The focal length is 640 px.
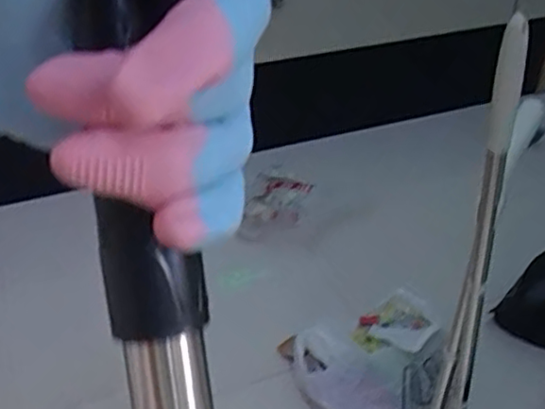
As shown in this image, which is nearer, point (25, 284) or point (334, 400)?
point (334, 400)

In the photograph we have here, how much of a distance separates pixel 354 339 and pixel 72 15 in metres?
1.155

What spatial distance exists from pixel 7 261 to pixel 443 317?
3.283 feet

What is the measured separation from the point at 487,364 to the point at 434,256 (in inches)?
11.20

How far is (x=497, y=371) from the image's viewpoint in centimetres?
145.6

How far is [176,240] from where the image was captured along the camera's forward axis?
17.8cm

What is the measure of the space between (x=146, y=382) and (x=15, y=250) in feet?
4.803

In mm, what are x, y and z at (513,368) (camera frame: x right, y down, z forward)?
(552, 376, 1438)

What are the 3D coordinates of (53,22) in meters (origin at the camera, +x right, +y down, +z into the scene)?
(-0.062, -0.051, 0.186)

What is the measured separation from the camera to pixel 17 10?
0.614 ft

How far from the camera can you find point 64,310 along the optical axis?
1492 mm

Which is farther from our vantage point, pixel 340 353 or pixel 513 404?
pixel 513 404

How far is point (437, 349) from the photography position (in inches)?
47.92

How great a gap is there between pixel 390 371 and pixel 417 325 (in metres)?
0.115

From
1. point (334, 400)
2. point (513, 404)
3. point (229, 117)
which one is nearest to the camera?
point (229, 117)

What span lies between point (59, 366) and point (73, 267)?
236mm

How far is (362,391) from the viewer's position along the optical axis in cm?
123.9

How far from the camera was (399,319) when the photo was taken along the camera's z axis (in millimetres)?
1326

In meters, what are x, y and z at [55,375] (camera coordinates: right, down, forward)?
(-0.477, 0.377, 1.419)

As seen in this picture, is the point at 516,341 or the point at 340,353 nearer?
the point at 340,353

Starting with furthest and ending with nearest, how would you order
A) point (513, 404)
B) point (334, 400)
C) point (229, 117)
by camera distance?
point (513, 404) > point (334, 400) > point (229, 117)

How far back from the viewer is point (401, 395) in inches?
47.91

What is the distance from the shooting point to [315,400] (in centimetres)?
126.4
